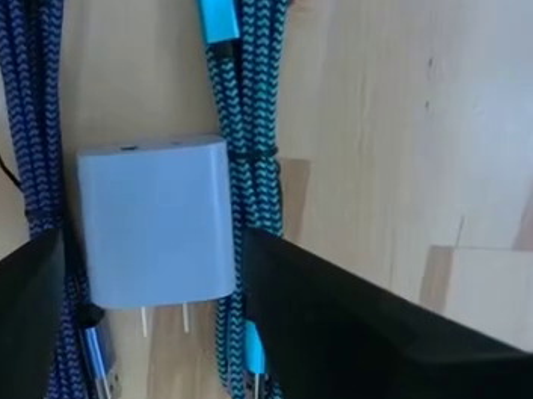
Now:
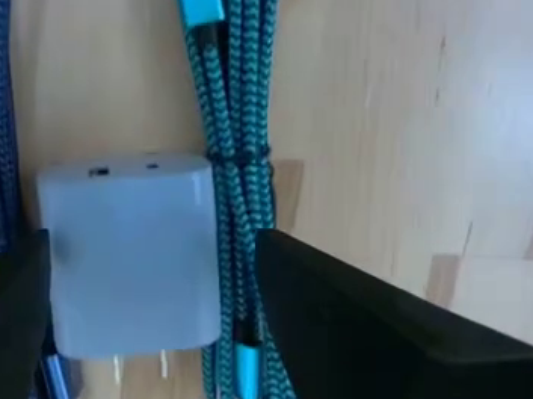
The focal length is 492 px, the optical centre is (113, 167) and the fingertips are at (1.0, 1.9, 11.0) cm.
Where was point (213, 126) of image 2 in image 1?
[228, 127]
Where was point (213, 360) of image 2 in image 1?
[226, 333]
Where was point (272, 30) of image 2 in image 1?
[280, 47]
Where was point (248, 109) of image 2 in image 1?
[258, 114]
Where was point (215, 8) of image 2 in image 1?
[231, 28]
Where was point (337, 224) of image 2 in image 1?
[341, 217]
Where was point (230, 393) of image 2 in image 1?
[239, 364]
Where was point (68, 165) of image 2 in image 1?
[104, 147]
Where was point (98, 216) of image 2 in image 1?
[129, 187]
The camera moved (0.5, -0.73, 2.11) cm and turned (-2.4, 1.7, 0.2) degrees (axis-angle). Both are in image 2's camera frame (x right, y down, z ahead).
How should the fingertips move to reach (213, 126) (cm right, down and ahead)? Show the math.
In image 1: (228, 127)
Lens distortion: small
Corrected for the turn = (228, 127) rotated by (2.4, -1.7, -0.2) degrees = (213, 106)
Parallax in y = 106 - 126 = -20 px
Pixels from centre = 106 - 167 = -61 px
Depth = (focal length × move down - pixels from centre × move ahead) / parallax = (492 × (-0.73) - (-61) × 2.11) / (-20) = (-359.16 - (-128.71)) / (-20) = -230.45 / (-20) = 11.5 cm
Right of the camera = (x - centre x) × depth / focal length = (213 - 113) × 11.5 / 492 = 2.3 cm
Down from the camera = (y - centre y) × depth / focal length = (126 - 167) × 11.5 / 492 = -1.0 cm
From the fingertips = (right, down, depth) - fingertips = (2.3, -1.0, 11.5) - (1.0, 1.9, 11.0) = (1.3, -2.9, 0.5) cm
Between the fingers? no
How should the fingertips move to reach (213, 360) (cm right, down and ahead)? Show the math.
In image 1: (226, 333)
Lens distortion: small
Corrected for the turn = (226, 333) rotated by (2.4, -1.7, -0.2) degrees = (210, 309)
Parallax in y = 309 - 360 = -51 px
Pixels from centre = 309 - 167 = 142 px
Depth = (focal length × move down - pixels from centre × move ahead) / parallax = (492 × (-0.73) - 142 × 2.11) / (-51) = (-359.16 - 299.62) / (-51) = -658.78 / (-51) = 12.9 cm
Right of the camera = (x - centre x) × depth / focal length = (213 - 113) × 12.9 / 492 = 2.6 cm
Down from the camera = (y - centre y) × depth / focal length = (360 - 167) × 12.9 / 492 = 5.1 cm
From the fingertips = (right, down, depth) - fingertips = (2.6, 5.1, 12.9) - (1.0, 1.9, 11.0) = (1.6, 3.2, 1.9) cm
Between the fingers? no
